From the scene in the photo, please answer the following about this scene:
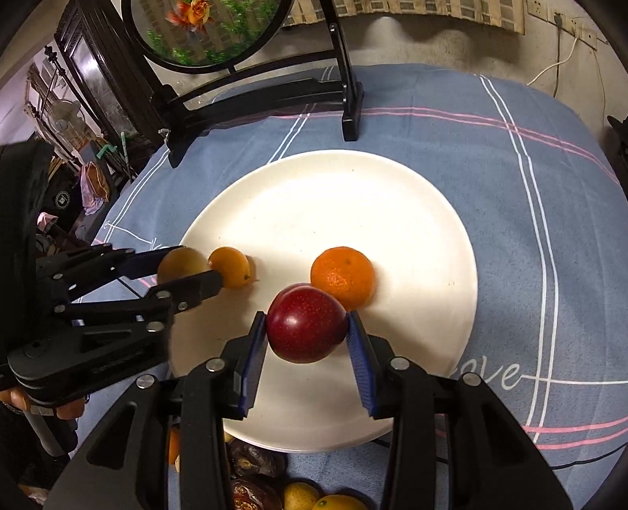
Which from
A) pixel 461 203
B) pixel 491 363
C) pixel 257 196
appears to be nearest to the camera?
pixel 491 363

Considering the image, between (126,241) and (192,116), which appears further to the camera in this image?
(192,116)

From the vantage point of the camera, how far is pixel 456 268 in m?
0.15

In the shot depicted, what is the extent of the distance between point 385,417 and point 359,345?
32mm

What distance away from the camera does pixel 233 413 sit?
0.196 feet

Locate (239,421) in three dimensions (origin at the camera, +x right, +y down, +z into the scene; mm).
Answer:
(-50, 112, 132)

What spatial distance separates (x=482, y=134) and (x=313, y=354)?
0.972 feet

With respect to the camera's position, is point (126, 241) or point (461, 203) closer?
point (461, 203)

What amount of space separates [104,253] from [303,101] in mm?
329

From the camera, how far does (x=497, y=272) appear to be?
6.06 inches

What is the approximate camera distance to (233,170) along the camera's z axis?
12.24 inches

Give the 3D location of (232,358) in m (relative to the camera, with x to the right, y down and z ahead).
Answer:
(-0.029, 0.037, 0.079)

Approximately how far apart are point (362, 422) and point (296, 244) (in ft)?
0.50

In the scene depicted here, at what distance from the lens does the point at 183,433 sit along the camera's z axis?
42mm

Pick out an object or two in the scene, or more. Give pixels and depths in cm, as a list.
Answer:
- tangerine (344, 276): 15.2 cm
- red plum (306, 322): 10.1 cm

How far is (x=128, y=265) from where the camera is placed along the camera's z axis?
136 millimetres

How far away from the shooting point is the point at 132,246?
0.999ft

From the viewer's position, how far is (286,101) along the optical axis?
1.074 ft
